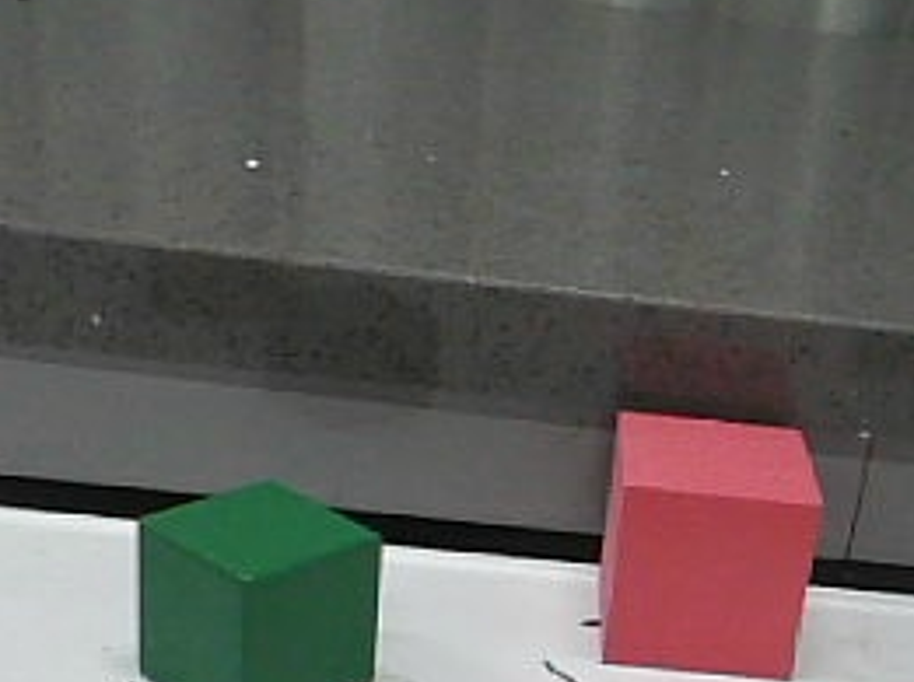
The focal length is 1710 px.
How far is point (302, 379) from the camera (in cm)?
55.9
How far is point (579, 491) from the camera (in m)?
0.579
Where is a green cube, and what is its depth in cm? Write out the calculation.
Pixel: (260, 585)
Endpoints: (141, 610), (376, 610)
Apparent span = 376 - 141 = 235 px
Actual span ≈ 6.3 cm
Depth = focal length · actual span / apparent span = 1710 · 6.3 / 235 = 45.8 cm
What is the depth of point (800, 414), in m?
0.563
